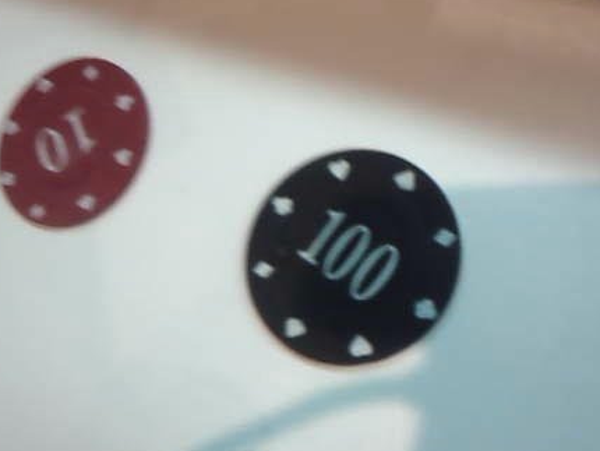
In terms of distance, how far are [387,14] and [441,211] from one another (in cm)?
4.0

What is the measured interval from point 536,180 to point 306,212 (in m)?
0.039

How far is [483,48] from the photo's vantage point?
114mm

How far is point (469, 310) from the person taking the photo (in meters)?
0.104

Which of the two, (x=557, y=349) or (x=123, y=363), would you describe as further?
(x=123, y=363)

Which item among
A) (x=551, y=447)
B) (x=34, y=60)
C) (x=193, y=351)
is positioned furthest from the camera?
(x=34, y=60)

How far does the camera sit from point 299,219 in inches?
4.60

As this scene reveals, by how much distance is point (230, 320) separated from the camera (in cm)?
11.7

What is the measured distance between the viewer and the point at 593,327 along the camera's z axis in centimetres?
9.8

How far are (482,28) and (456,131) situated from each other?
0.020m

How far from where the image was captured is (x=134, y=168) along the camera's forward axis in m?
0.131

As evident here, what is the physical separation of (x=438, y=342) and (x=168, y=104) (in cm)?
7.3

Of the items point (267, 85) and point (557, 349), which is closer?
point (557, 349)

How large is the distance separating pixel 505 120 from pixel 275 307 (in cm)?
5.1

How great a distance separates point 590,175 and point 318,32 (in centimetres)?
5.6

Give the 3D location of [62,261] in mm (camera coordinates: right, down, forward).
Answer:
(-50, 8, 133)

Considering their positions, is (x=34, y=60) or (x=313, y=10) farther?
(x=34, y=60)

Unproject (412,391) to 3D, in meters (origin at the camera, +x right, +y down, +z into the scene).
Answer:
(0.018, 0.027, 0.104)

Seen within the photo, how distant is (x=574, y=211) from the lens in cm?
10.3

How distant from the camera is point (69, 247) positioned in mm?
133

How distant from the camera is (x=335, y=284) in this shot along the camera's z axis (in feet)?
0.367

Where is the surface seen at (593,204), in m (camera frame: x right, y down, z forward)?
(0.046, -0.003, 0.102)

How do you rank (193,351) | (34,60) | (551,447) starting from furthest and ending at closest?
(34,60), (193,351), (551,447)
